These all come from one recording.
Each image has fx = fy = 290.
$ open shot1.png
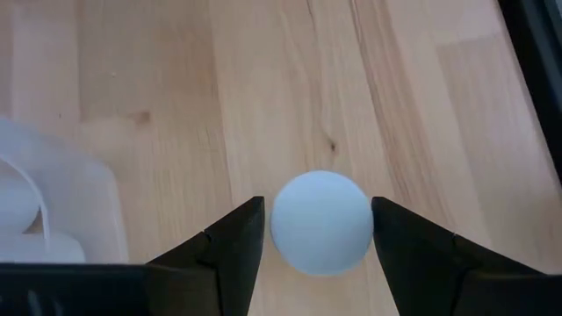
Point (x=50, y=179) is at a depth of 17.8 cm.
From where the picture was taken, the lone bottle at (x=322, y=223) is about 9.4 cm away.
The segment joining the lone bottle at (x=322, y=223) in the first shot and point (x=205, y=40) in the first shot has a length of 15.3 cm.
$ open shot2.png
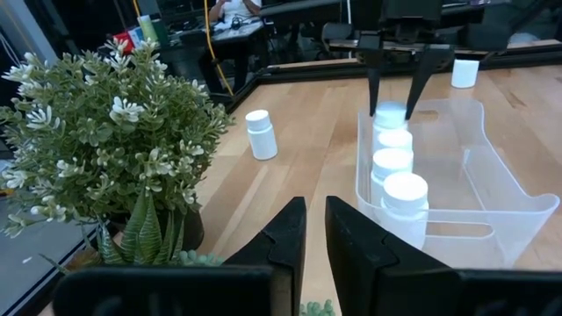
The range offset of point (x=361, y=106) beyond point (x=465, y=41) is 27.5 cm.
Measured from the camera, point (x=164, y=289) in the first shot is 4.1 cm away.
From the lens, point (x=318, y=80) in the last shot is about 74.2 cm away.
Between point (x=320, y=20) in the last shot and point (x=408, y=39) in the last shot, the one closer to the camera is point (x=408, y=39) in the last shot.
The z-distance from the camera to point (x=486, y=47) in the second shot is 28.7 cm.
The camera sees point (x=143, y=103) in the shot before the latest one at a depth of 18.4 cm.
